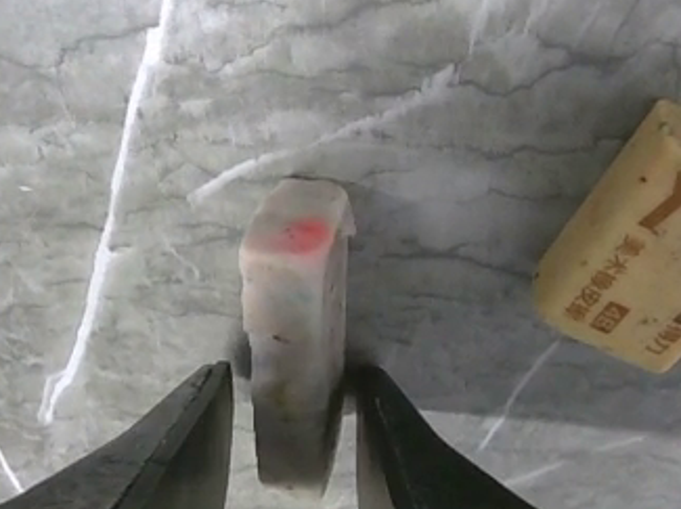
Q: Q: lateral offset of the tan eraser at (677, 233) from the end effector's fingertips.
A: right by 5.0 centimetres
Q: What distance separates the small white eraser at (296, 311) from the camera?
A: 11.3 centimetres
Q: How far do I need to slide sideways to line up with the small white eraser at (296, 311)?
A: right by 0.2 centimetres
